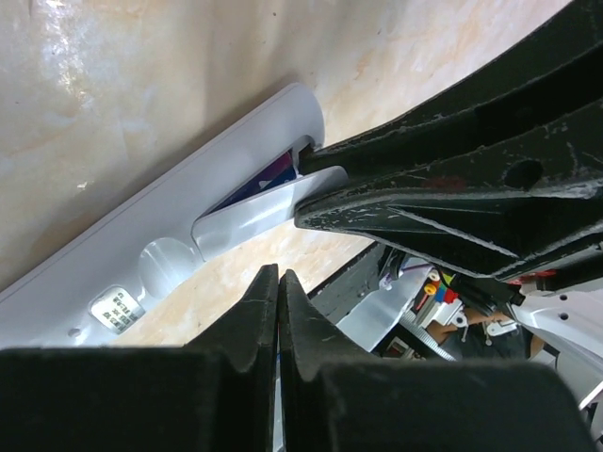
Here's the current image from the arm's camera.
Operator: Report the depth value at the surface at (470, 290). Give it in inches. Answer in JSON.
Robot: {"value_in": 19.0}
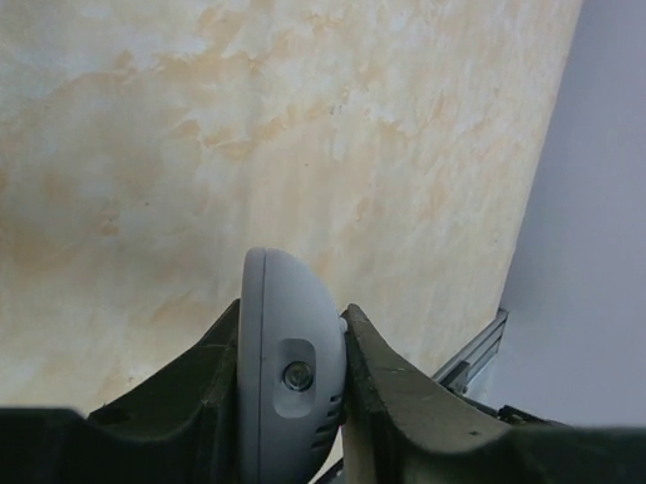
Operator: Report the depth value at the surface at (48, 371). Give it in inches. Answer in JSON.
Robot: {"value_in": 6.7}
